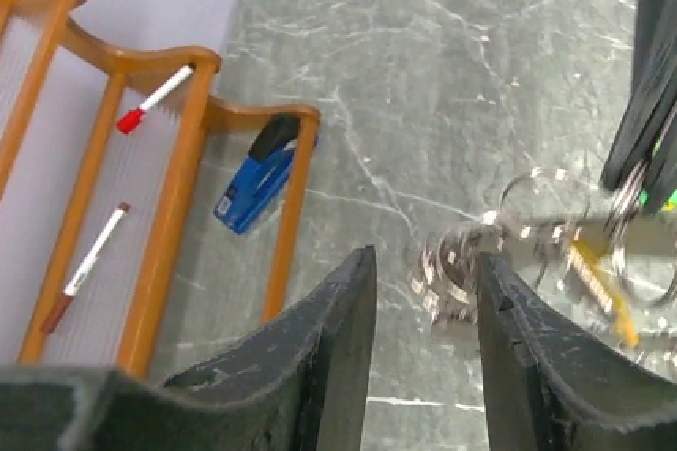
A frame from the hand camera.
Operator: Guess the length of the blue stapler at <259, 182>.
Robot: 15.1 centimetres.
Operator: What's the depth to the blue stapler at <259, 182>?
Robot: 72.0 centimetres.
Operator: would the blue stapler at <259, 182> be more than 2.9 centimetres across
Robot: Yes.
